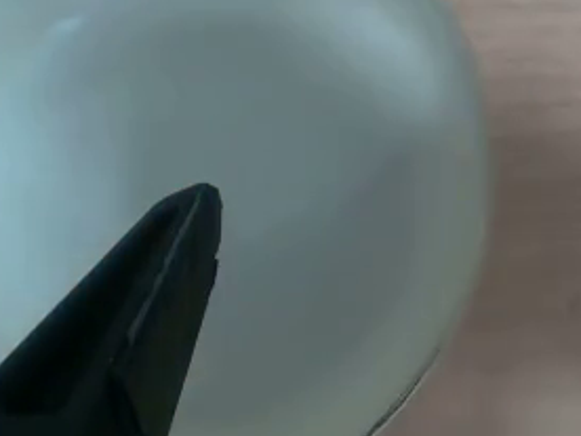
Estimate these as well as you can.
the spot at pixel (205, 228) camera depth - 12 cm
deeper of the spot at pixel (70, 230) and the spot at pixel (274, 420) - the spot at pixel (70, 230)
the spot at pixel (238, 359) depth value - 17 cm
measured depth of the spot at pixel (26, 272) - 19 cm
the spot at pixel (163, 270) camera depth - 10 cm
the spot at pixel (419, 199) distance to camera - 16 cm
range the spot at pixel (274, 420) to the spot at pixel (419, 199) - 6 cm
